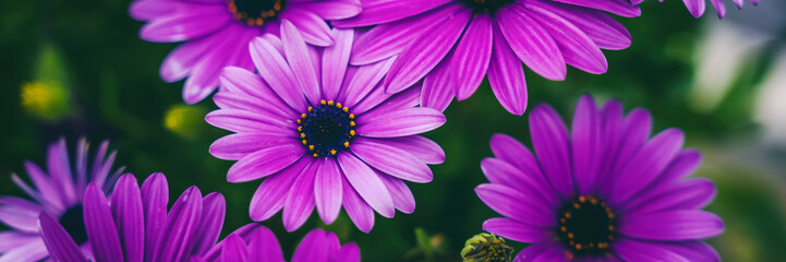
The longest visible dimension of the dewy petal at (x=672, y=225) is 26 mm.
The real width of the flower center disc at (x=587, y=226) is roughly 16 mm.
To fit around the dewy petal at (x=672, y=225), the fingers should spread 7 mm.
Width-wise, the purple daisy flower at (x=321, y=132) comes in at 52 mm.
